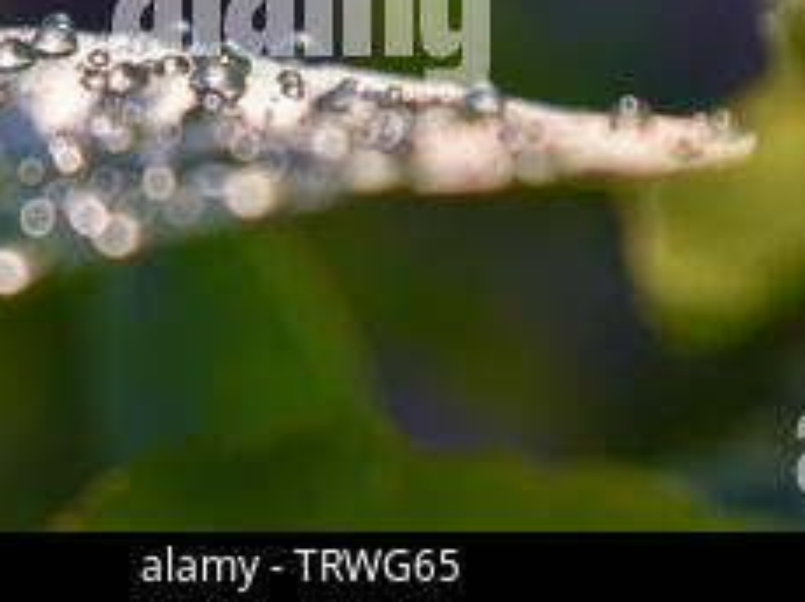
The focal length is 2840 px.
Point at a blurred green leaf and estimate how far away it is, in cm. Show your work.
Pixel: (372, 491)
Opposite edges: (57, 519), (708, 519)
Size in the image = 708 − 57 = 651 px
Actual size ≈ 3.0 cm
Distance from the camera = focal length × actual size / size in the image = 2840 × 3.0 / 651 = 13.1 cm
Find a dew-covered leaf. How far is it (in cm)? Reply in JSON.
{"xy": [159, 155], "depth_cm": 13.1}
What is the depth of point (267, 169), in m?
0.130
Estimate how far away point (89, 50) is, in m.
0.129
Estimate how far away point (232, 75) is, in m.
0.128
